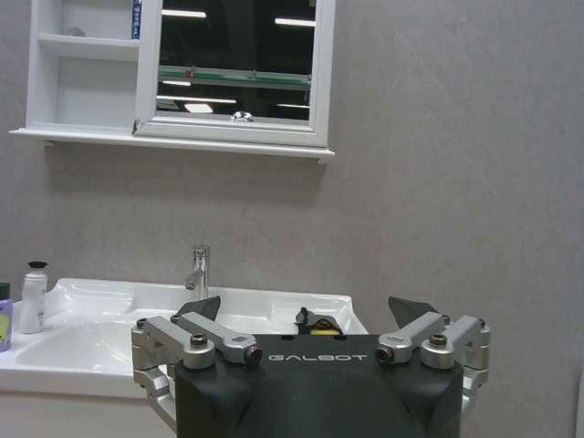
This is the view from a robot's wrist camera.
1. From where this photo was taken, how far away is the spot at [560, 85]? Measure in millimetres. Leave out the unit.
980
2. What's the range from the camera to the spot at [296, 168]? Measure in millimetres. Leave out the unit.
981
3. Distance of the spot at [318, 37] from the lens? Measure in millimetres. Leave out the unit.
880
4. Give me the depth of the spot at [330, 139]. Measure in millimetres. Leave out the unit.
969
5. What distance is the spot at [283, 324] from the camera at? Measure in millimetres. Leave out the unit.
923
6. How far does the spot at [560, 85] sit from the spot at [318, 37]? Measure in millimetres. Leave out the unit.
695
